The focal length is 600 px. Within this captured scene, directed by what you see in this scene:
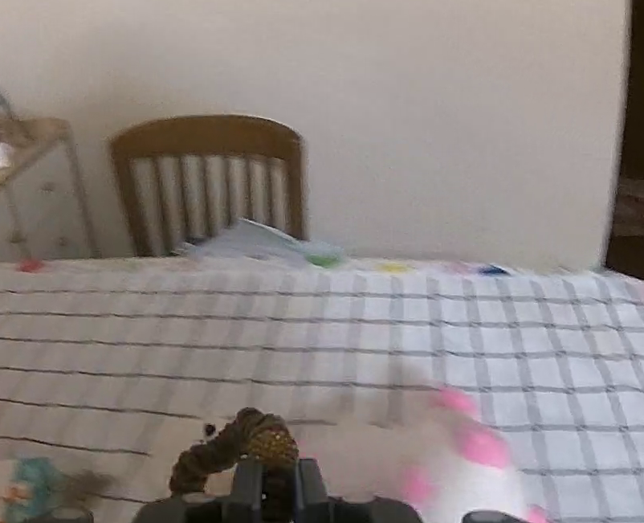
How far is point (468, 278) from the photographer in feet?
2.11

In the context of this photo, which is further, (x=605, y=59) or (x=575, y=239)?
(x=575, y=239)

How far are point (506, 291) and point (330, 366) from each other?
0.22 meters

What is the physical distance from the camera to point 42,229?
117.1 centimetres

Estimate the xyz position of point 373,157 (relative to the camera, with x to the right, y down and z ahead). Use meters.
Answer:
(0.117, -0.233, 1.327)

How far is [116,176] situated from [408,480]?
1144 millimetres

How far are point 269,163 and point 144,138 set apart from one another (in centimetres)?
28.1

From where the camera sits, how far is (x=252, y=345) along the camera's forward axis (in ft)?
1.80

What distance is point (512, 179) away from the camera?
1.33 m

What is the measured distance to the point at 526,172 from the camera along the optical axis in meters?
1.32

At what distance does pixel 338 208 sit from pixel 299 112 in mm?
244

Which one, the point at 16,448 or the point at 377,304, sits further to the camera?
the point at 377,304

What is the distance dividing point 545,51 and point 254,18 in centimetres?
62.7

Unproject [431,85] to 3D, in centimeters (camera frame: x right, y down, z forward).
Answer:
(23.8, -38.3, 124.5)

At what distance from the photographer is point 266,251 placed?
46.27 inches

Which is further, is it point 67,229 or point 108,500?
point 67,229

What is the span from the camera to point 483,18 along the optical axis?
3.832 ft

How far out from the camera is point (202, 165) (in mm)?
1241

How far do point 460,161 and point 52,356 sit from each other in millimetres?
1016

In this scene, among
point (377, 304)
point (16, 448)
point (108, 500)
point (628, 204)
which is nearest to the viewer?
point (108, 500)

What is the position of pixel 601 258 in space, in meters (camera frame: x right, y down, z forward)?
(0.717, -0.024, 1.421)

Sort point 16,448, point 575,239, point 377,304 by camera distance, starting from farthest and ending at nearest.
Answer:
point 575,239 > point 377,304 > point 16,448

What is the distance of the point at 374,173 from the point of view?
4.408 feet
